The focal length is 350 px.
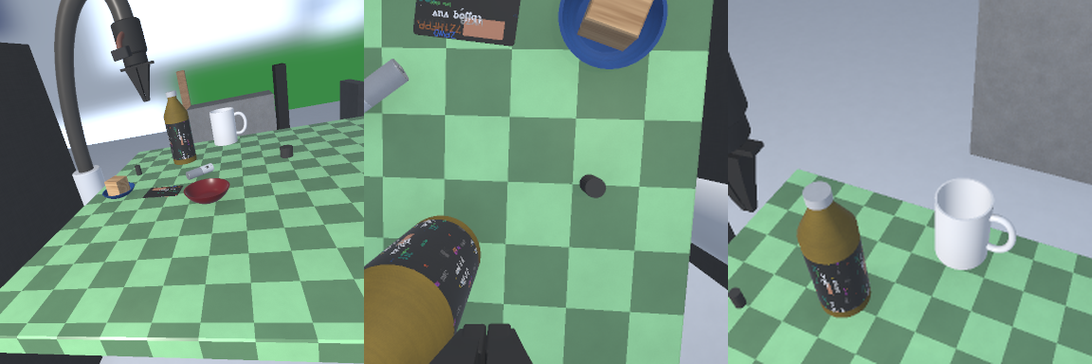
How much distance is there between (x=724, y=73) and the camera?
0.84m

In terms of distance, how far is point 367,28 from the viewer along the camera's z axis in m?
0.27

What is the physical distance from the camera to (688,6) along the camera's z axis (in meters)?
0.29

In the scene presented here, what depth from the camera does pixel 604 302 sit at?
1.040 ft

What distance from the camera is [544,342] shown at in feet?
1.04

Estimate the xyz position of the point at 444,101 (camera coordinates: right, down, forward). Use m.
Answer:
(-0.087, -0.069, 0.285)

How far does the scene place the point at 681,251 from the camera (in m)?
0.32

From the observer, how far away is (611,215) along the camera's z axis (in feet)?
1.01

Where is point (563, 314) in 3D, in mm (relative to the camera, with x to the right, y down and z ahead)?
(13, 117, 316)

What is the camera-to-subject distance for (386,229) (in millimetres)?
295

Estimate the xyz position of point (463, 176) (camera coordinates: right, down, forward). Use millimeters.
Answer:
(-73, -5, 294)

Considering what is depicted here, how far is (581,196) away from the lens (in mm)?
304
